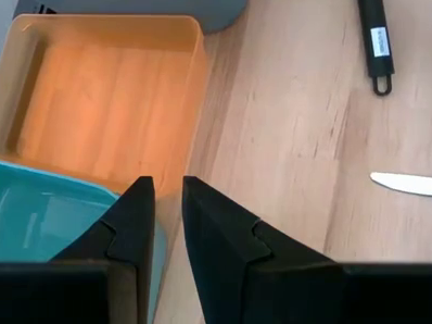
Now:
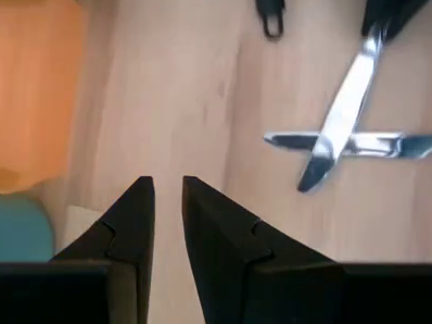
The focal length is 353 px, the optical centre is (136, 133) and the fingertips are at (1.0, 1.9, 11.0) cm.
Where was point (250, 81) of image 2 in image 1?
[358, 128]
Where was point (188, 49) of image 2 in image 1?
[301, 97]
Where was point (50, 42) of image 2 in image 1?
[190, 81]
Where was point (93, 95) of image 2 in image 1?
[211, 128]
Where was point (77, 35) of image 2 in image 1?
[204, 77]
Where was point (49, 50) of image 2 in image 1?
[188, 87]
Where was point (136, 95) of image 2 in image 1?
[251, 130]
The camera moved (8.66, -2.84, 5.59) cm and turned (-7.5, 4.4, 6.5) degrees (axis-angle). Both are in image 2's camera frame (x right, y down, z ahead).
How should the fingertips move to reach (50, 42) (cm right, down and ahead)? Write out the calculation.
In image 1: (190, 81)
Lens distortion: small
Without the rotation = (190, 81) rotated by (7.5, -4.4, -6.5) degrees = (155, 29)
Disparity in x = 155 − 50 = 105 px
Pixels from centre = 155 − 136 = 19 px
Depth = (focal length × move right − pixels from centre × move ahead) ÷ disparity = (353 × 8.66 − 19 × 5.59) ÷ 105 = (3056.98 − 106.21) ÷ 105 = 2950.77 ÷ 105 = 28.1 cm
Right of the camera = (x − centre x) × depth ÷ focal length = (50 − 136) × 28.1 ÷ 353 = -6.8 cm
Down from the camera = (y − centre y) × depth ÷ focal length = (42 − 133) × 28.1 ÷ 353 = -7.2 cm
Offset = (right, down, depth) − fingertips = (-6.8, -7.2, 28.1) − (1.0, 1.9, 11.0) = (-7.8, -9.1, 17.1) cm
Would closing now pinch that exact spot? no
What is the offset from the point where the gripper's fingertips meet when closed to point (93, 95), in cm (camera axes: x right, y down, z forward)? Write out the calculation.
In image 1: (211, 128)
Lens distortion: small
Without the rotation = (211, 128) rotated by (7.5, -4.4, -6.5) degrees = (180, 75)
Disparity in x = 180 − 93 = 87 px
Pixels from centre = 180 − 136 = 44 px
Depth = (focal length × move right − pixels from centre × move ahead) ÷ disparity = (353 × 8.66 − 44 × 5.59) ÷ 87 = (3056.98 − 245.96) ÷ 87 = 2811.02 ÷ 87 = 32.3 cm
Right of the camera = (x − centre x) × depth ÷ focal length = (93 − 136) × 32.3 ÷ 353 = -3.9 cm
Down from the camera = (y − centre y) × depth ÷ focal length = (95 − 133) × 32.3 ÷ 353 = -3.5 cm
Offset = (right, down, depth) − fingertips = (-3.9, -3.5, 32.3) − (1.0, 1.9, 11.0) = (-4.9, -5.4, 21.3) cm
Would closing now pinch that exact spot? no
